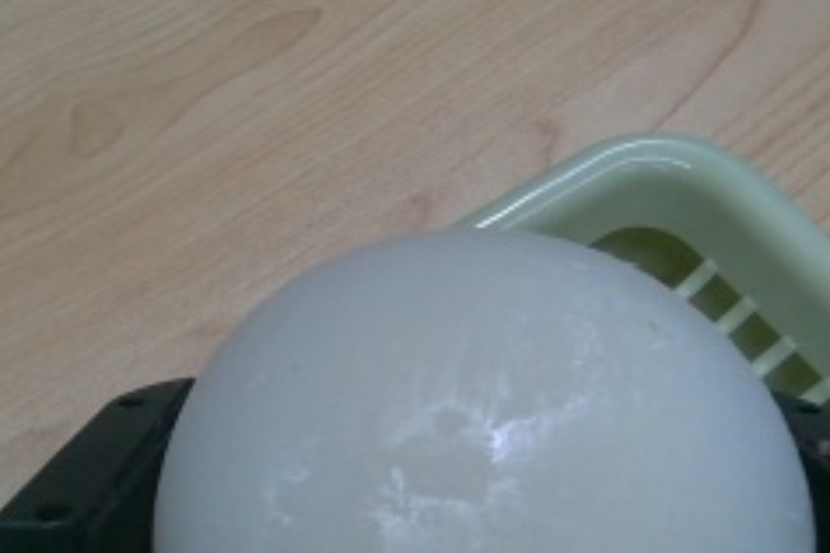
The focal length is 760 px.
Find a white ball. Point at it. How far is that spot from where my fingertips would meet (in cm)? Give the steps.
Where the fingertips would meet: pixel (446, 439), depth: about 11.4 cm
White ball: pixel (488, 537), depth: about 6.6 cm
Forward = object depth - fingertip depth = 6.6 - 11.4 = -4.8 cm
Right of the fingertips: about 0.0 cm
Down from the fingertips: about 0.5 cm
Distance = sqrt(forward^2 + right^2 + down^2) = sqrt((-4.8)^2 + 0.0^2 + 0.5^2) = 4.8 cm
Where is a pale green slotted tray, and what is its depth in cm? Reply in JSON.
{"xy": [656, 201], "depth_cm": 12.2}
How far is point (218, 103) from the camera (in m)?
0.165
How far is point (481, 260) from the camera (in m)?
0.079
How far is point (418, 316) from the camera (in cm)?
7.5
